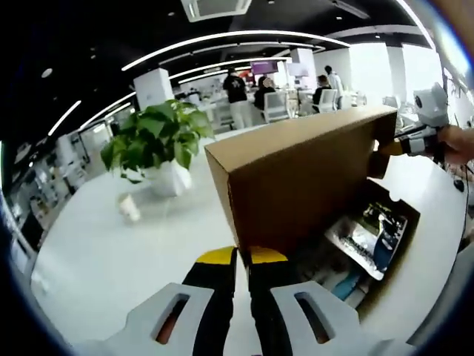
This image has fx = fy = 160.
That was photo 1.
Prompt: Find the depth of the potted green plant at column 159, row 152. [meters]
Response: About 0.38 m.

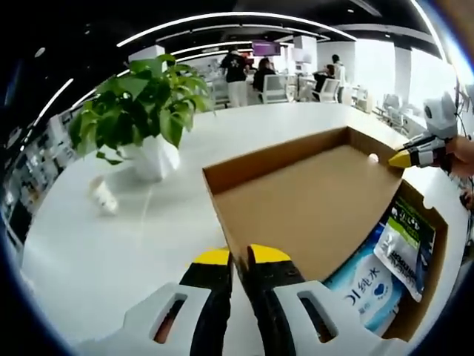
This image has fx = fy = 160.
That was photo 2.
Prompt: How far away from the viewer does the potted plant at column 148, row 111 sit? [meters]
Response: About 0.24 m.

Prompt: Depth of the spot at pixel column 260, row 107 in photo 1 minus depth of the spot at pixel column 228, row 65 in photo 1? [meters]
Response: About -2.53 m.

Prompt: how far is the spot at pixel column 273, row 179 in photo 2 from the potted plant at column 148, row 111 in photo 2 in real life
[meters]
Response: About 0.26 m.

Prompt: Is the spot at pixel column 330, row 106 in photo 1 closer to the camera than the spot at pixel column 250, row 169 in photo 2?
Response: Nope.

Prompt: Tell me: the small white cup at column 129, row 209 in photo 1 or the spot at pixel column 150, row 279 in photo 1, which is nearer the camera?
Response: The spot at pixel column 150, row 279 in photo 1.

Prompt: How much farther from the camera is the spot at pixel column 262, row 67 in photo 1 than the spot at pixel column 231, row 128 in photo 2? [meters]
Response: 2.14 m.

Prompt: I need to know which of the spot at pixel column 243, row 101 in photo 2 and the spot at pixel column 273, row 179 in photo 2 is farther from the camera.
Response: The spot at pixel column 243, row 101 in photo 2.

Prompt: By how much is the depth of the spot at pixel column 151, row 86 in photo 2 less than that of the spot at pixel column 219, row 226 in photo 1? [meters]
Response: 0.14 m.

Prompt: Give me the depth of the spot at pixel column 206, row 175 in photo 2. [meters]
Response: About 0.20 m.

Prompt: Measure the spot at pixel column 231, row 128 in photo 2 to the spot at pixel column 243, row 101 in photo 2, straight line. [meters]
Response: About 2.30 m.

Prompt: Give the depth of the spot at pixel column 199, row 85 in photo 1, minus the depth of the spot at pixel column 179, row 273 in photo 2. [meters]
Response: 5.21 m.

